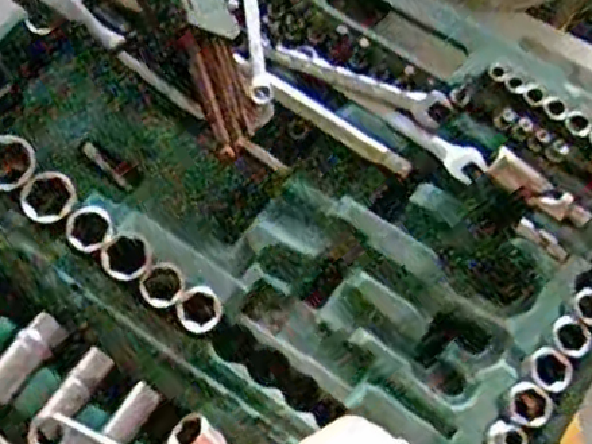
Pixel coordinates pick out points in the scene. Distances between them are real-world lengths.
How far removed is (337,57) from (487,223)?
0.150m

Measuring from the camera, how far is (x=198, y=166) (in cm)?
55.9

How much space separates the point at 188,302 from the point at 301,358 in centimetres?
7.9

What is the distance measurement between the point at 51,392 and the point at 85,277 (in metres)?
0.071

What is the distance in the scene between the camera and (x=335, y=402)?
0.524 metres

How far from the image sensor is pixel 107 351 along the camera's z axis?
1.687 ft

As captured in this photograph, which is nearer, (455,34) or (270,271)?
(270,271)

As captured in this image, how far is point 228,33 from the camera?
56.7 cm

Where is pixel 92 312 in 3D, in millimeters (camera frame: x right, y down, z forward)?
(-124, 55, 514)

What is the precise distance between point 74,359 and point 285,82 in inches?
9.00

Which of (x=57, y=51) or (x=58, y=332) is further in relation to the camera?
(x=57, y=51)

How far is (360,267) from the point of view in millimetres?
550

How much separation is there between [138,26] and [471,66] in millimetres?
227

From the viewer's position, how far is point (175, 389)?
50.7 centimetres

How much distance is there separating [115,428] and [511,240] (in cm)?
27.4

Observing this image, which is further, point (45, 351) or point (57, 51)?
point (57, 51)

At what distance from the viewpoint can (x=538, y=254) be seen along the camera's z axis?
558mm

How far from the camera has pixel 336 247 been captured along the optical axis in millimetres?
552

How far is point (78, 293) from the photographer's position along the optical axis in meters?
0.515

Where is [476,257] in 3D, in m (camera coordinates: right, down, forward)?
(0.113, 0.022, 0.557)

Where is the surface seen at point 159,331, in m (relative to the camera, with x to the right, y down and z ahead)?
(-0.082, 0.065, 0.507)
